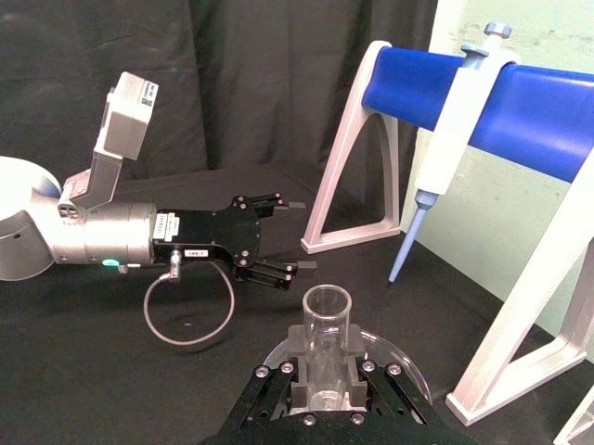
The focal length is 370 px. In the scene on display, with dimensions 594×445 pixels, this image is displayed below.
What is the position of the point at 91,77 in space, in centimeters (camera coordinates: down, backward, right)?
(-24.1, -59.7, -33.8)

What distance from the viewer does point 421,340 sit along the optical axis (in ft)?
1.28

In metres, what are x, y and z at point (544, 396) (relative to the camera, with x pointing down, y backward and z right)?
(0.160, -0.335, 0.230)

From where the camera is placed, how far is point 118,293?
0.42m

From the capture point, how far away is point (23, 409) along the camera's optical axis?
0.30 metres

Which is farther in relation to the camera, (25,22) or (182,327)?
(25,22)

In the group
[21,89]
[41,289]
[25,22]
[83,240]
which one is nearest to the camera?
[83,240]

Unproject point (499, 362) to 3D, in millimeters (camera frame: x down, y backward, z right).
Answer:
(107, -280, 157)

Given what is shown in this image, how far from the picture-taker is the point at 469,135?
0.982 ft

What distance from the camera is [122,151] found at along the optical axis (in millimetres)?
241

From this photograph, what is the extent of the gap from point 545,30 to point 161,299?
72.8 centimetres

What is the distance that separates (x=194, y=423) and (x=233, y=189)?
45.9 centimetres

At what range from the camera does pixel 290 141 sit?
2.671 ft

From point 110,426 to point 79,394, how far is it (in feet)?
0.16

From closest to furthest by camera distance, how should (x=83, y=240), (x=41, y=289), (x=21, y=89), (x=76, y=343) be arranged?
(x=83, y=240) → (x=76, y=343) → (x=41, y=289) → (x=21, y=89)

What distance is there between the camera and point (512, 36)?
651 millimetres

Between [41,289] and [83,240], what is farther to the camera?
[41,289]

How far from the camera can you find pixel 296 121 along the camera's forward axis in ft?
2.60

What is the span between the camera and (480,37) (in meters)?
0.70

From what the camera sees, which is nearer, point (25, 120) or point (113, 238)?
point (113, 238)

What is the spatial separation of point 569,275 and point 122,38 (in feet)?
2.88

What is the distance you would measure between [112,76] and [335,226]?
0.45 meters

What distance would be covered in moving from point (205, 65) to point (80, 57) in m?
0.20
